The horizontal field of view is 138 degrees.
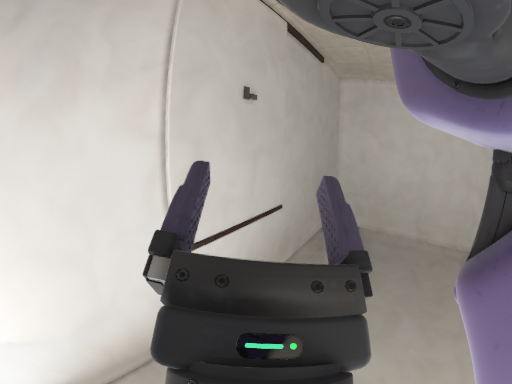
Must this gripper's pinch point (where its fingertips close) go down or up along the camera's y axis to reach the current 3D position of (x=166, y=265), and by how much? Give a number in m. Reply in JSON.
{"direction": "down", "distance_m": 0.036}

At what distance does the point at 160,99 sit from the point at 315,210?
2999 millimetres

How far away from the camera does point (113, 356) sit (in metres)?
0.913

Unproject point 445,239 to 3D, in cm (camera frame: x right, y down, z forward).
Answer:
(368.0, 92.3, 288.5)

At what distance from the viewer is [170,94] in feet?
3.336

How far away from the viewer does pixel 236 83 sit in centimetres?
140.0

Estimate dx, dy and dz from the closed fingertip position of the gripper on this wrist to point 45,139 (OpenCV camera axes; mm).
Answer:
(-922, -220, 447)

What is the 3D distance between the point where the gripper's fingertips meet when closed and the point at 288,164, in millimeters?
2291

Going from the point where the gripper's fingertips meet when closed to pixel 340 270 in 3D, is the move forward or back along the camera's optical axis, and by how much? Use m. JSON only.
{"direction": "back", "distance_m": 0.061}

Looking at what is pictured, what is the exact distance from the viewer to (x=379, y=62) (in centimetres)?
240.0

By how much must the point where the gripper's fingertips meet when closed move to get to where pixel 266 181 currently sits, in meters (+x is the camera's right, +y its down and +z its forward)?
(0.091, -0.089, 1.828)

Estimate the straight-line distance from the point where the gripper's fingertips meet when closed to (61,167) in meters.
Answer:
1.040

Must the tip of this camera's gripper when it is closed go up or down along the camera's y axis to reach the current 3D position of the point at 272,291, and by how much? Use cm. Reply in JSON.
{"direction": "down", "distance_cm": 4.0}

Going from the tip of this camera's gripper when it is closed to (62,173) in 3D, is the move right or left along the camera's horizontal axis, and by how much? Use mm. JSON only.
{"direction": "left", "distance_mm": 884}

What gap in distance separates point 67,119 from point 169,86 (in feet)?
1.882

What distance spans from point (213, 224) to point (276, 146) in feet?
3.192

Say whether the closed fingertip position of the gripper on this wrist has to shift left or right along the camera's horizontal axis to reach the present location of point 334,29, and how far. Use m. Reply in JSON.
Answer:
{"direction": "right", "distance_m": 0.024}

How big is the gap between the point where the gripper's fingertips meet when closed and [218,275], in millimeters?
77

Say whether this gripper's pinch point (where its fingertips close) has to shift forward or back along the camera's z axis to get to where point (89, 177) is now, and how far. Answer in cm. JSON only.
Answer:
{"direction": "forward", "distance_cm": 66.6}

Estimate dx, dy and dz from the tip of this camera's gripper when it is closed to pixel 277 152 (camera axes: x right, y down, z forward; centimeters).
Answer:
(20.2, -37.4, 189.5)
